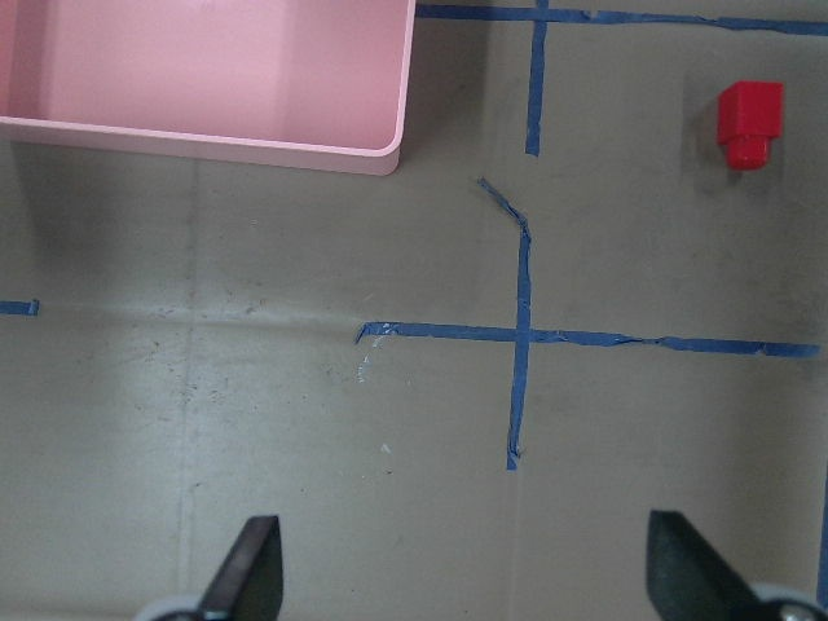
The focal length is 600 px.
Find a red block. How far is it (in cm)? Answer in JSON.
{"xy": [748, 104], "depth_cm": 41.3}
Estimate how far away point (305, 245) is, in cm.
45.4
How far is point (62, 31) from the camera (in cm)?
45.3
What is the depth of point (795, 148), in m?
0.443
